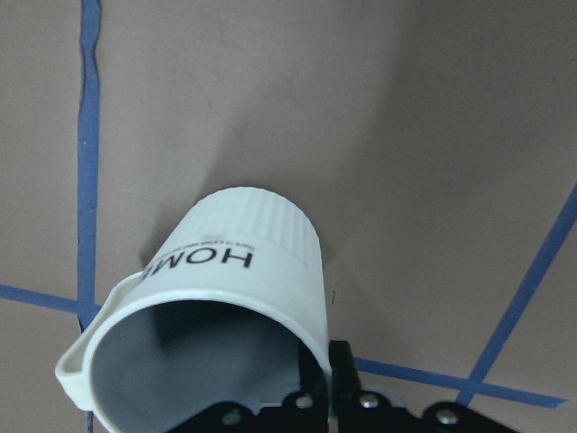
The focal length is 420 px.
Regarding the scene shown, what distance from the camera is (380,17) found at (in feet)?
0.582

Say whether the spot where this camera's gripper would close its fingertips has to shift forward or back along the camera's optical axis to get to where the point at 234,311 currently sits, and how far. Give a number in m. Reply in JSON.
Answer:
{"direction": "forward", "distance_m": 0.057}

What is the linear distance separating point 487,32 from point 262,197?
0.120m

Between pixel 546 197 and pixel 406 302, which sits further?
pixel 406 302

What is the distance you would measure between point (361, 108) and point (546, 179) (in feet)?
0.325

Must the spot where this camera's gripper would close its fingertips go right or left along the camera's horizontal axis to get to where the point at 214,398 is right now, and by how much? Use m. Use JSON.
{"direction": "left", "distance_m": 0.044}

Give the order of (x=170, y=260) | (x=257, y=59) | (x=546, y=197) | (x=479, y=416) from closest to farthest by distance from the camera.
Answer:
(x=479, y=416) → (x=170, y=260) → (x=257, y=59) → (x=546, y=197)

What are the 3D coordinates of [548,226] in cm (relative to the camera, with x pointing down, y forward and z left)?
(0.4, 21.6, -13.3)

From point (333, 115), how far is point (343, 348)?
0.105 metres

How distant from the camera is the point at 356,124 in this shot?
197 mm

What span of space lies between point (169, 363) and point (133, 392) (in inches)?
0.89

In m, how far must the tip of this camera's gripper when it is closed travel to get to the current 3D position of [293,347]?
0.030

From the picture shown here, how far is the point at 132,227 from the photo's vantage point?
224 mm

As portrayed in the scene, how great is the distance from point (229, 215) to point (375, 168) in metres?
0.080

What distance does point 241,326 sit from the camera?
0.683ft

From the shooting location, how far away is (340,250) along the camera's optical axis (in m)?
0.226

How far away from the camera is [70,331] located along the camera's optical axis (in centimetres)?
25.7

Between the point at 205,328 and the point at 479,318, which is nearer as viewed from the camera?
the point at 205,328

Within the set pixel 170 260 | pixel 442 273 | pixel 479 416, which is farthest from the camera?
pixel 442 273

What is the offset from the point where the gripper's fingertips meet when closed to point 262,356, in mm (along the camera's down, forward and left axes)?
(5, 29, 25)

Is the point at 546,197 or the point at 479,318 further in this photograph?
the point at 479,318

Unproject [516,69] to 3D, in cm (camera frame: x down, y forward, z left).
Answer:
(-6.6, 18.4, -9.9)

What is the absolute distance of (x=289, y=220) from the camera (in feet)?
0.603

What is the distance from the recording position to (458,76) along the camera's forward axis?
0.611ft

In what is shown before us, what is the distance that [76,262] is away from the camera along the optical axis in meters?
0.235

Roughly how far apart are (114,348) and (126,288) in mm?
38

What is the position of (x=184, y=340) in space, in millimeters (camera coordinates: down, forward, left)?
(55, 187, 48)
